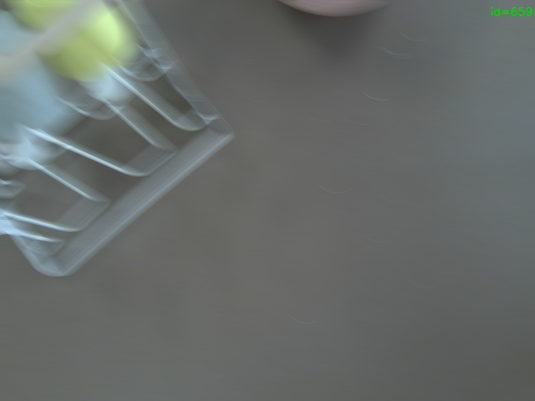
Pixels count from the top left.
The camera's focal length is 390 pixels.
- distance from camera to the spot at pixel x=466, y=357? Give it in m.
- 0.364 m
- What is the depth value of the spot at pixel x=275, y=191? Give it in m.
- 0.400 m
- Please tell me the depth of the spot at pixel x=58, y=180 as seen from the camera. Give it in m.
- 0.415 m
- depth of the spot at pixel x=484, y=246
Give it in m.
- 0.379 m
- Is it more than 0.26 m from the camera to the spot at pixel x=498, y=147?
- yes
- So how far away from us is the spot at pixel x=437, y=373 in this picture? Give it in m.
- 0.363 m
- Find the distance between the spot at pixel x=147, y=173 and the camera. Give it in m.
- 0.411 m
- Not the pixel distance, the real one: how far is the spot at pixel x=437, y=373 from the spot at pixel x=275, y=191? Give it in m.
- 0.232 m
